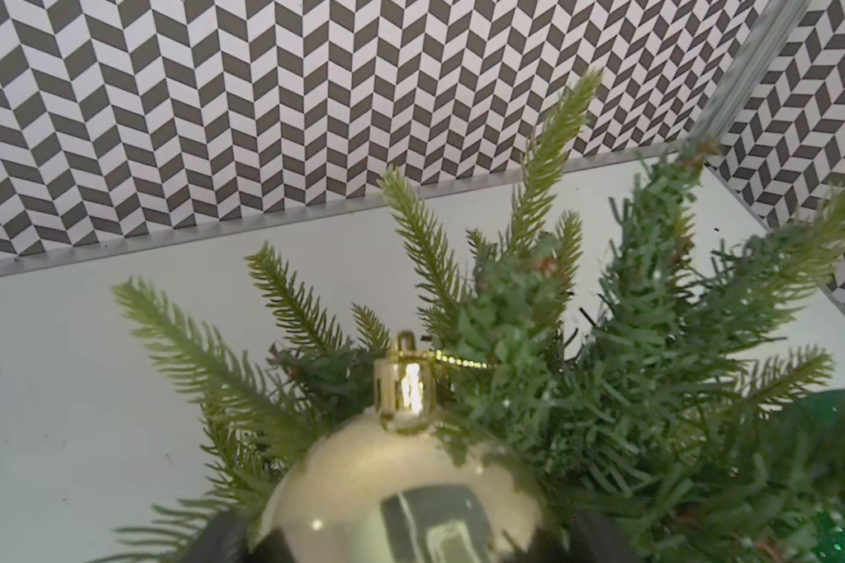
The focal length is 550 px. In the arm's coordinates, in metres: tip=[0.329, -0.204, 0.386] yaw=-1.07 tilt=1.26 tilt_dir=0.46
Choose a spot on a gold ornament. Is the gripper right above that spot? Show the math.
Gold ornament: pixel (408, 550)
Where the gripper would land: (373, 527)
Error right in the image ≈ 0.003 m
Error up in the image ≈ -0.006 m
Image right, in the arm's axes = (cos(yaw), sin(yaw)) = (cos(-1.07), sin(-1.07)) = (0.480, -0.877)
Image up, in the arm's axes = (-sin(yaw), cos(yaw)) = (0.877, 0.480)
Move = error right · image right + error up · image up = 0.003 · (0.480, -0.877) + (-0.006) · (0.877, 0.480) = (-0.004, -0.006) m
Target = tip + move = (0.329, -0.204) + (-0.004, -0.006) = (0.325, -0.210) m
Length of the move = √((-0.004)² + (-0.006)²) = 0.007 m
Lined up (within 0.02 m)? 0.007 < 0.02, so yes
